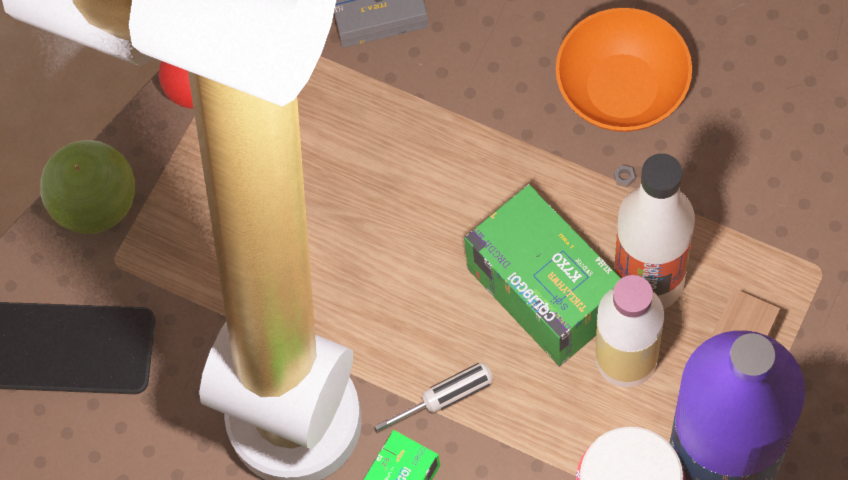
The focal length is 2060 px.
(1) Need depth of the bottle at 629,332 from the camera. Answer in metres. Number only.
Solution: 1.60
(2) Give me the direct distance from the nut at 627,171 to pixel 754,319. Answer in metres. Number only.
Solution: 0.18
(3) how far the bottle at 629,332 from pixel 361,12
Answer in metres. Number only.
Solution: 0.41
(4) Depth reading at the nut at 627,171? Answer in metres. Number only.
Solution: 1.78
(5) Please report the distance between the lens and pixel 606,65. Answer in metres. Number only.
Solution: 1.82
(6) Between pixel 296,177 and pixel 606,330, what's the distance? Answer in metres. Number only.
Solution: 0.38
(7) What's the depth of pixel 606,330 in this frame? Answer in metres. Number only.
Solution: 1.62
